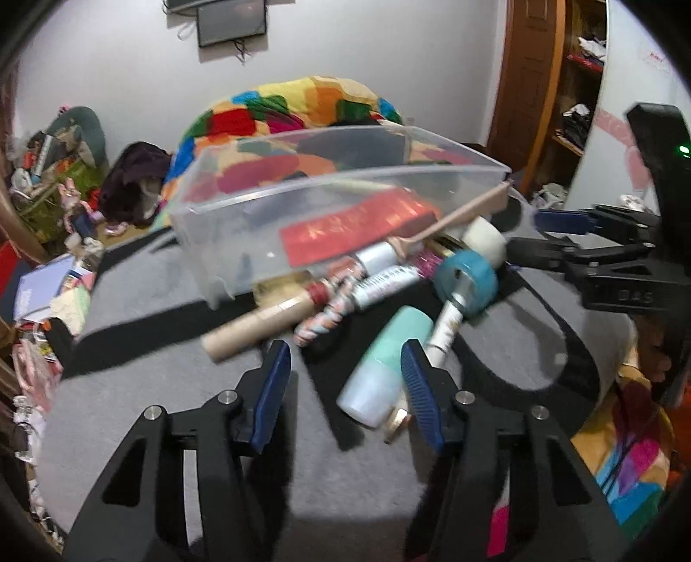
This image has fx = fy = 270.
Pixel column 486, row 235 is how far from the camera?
Approx. 170 mm.
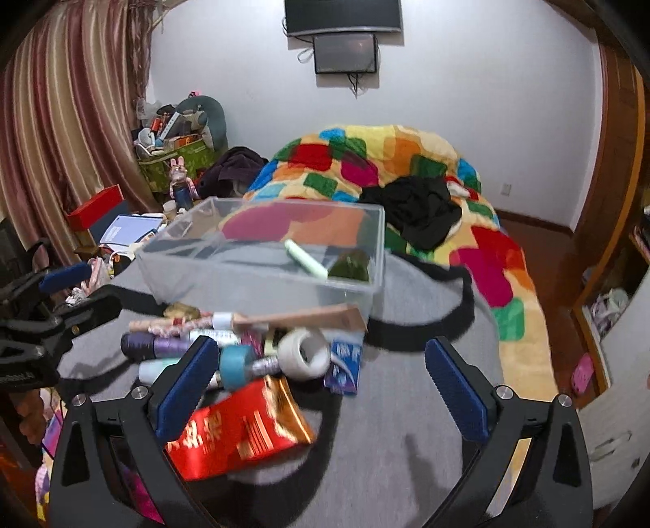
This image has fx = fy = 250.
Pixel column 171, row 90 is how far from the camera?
Approx. 1467 mm.
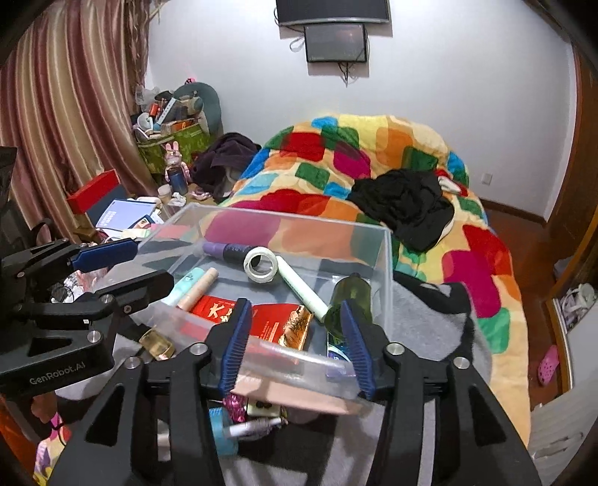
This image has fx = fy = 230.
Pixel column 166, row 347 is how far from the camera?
Approx. 188 mm.
